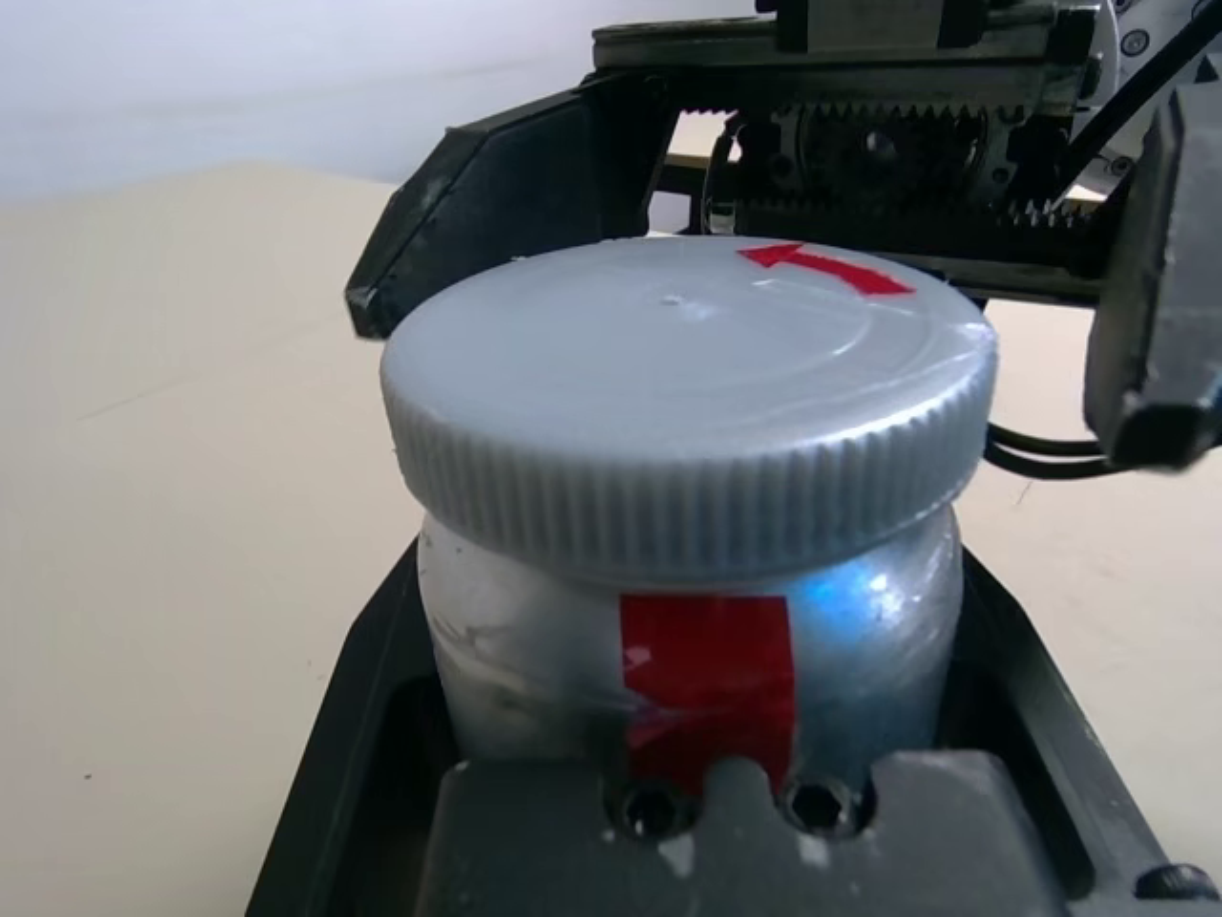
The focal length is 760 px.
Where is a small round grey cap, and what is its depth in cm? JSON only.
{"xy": [684, 411], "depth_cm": 6.4}
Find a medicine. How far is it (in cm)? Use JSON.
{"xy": [690, 457], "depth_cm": 6.0}
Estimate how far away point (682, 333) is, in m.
0.078
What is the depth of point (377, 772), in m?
0.073
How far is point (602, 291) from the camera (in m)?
0.089
